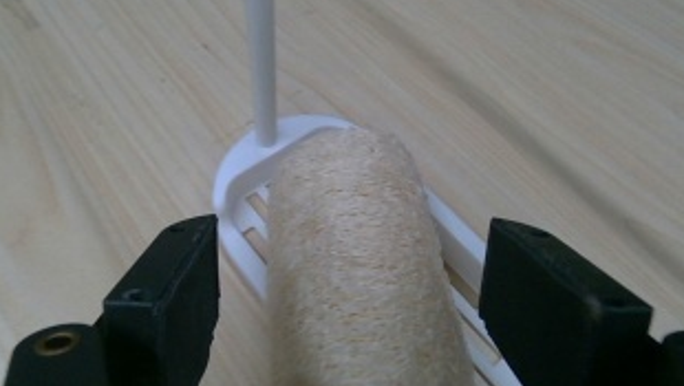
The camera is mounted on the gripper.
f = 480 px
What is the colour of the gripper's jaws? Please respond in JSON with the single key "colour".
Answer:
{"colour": "black"}
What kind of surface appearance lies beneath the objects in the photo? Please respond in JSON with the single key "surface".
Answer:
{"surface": "light wood grain"}
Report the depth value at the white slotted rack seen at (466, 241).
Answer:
Around 16.1 cm
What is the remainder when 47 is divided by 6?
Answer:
The remainder is 5.
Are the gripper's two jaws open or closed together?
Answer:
Open, spaced apart
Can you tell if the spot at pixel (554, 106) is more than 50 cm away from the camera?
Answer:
No
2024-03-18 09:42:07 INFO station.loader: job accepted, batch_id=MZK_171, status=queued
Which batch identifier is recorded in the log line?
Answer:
MZK_171
